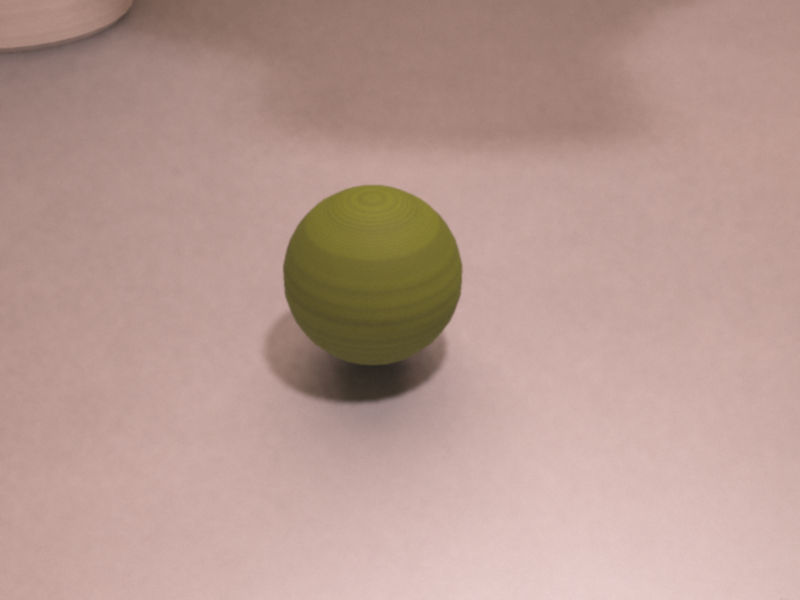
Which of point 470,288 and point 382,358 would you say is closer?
point 382,358

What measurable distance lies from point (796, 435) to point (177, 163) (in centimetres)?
27.3

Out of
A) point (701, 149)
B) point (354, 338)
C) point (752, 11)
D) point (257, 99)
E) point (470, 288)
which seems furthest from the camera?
point (752, 11)

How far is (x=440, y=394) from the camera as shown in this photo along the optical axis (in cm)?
33.7

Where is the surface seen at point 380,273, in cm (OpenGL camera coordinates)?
(-0.6, 0.8, -31.2)

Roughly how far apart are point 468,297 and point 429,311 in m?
0.061

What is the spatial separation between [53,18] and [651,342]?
36.1 centimetres

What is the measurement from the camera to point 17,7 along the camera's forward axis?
54.0 centimetres

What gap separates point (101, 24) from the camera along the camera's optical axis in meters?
0.573

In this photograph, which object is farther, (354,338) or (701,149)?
(701,149)

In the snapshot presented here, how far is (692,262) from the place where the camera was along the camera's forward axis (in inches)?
15.71

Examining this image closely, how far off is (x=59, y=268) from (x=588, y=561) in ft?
0.727

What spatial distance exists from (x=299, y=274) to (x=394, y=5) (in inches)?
13.17

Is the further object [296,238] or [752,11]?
[752,11]

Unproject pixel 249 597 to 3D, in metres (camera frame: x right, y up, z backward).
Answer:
(-0.038, -0.075, -0.272)

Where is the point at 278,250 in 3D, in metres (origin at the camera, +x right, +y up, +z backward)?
(-0.046, 0.019, -0.404)

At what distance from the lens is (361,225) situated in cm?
31.6

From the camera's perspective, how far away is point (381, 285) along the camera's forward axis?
0.312m

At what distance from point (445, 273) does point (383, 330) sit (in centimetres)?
2.6

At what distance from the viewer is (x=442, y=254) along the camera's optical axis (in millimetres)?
322

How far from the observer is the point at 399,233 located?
0.316 metres

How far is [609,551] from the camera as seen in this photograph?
28.5 cm

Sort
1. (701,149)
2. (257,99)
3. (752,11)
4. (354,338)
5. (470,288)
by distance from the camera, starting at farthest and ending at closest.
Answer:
(752,11)
(257,99)
(701,149)
(470,288)
(354,338)
